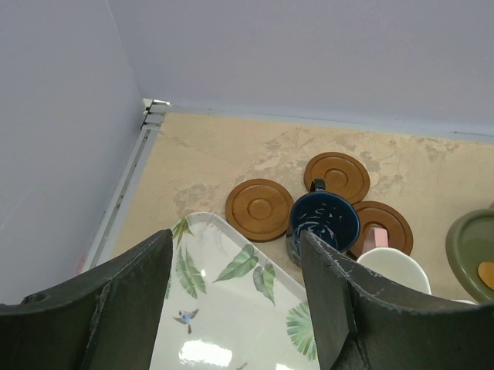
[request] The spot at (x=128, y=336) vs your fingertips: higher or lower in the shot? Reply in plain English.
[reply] The spot at (x=128, y=336) is lower in the shot.
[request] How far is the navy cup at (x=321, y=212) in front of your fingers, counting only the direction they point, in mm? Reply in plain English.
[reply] The forward offset of the navy cup at (x=321, y=212) from the gripper's fingertips along the approach axis is 173 mm.
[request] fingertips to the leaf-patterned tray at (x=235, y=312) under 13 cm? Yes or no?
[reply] No.
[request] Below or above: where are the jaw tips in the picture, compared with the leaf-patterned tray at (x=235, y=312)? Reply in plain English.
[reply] The jaw tips appear above the leaf-patterned tray at (x=235, y=312) in the picture.
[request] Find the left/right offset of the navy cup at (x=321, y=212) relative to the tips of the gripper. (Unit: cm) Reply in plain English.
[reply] Relative to the jaws, the side-to-side position of the navy cup at (x=321, y=212) is 10.6 cm right.
